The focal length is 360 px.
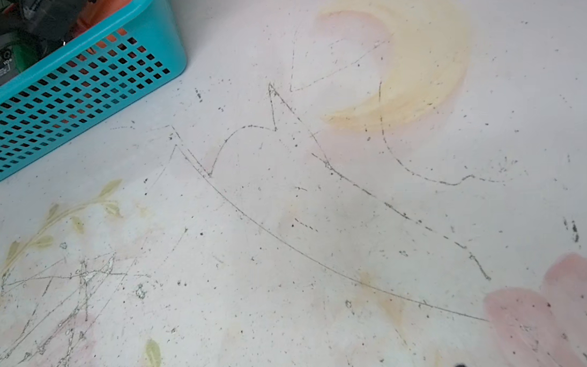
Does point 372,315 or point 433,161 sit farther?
point 433,161

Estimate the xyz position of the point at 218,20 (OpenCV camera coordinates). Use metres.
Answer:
(-0.084, -0.168, 0.399)

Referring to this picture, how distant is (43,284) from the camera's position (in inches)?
13.42

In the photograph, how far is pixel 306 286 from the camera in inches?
10.54

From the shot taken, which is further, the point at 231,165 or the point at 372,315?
the point at 231,165

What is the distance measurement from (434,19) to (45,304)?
0.430 meters

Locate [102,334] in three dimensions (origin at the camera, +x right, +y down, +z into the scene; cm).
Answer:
(-16.6, 12.2, 30.3)

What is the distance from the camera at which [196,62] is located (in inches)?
15.21

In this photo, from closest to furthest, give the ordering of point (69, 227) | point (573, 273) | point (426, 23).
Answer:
point (573, 273), point (426, 23), point (69, 227)

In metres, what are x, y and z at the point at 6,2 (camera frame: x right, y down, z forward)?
(-0.231, -0.135, 0.280)

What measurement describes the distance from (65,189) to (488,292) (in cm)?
40.1

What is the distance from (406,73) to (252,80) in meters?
0.142

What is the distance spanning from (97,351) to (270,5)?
0.350 meters

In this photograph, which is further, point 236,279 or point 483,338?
point 236,279

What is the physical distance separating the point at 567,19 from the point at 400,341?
25.6 cm

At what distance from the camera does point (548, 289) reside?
22.5cm

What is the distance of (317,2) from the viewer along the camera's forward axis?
36.4cm

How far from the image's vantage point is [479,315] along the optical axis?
230mm

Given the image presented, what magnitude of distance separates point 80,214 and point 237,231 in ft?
0.594

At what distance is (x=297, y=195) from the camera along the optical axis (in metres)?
0.296

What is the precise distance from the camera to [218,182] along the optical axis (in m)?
0.323

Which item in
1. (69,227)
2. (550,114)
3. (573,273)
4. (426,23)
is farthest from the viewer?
(69,227)

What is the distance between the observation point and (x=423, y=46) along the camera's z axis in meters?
0.311
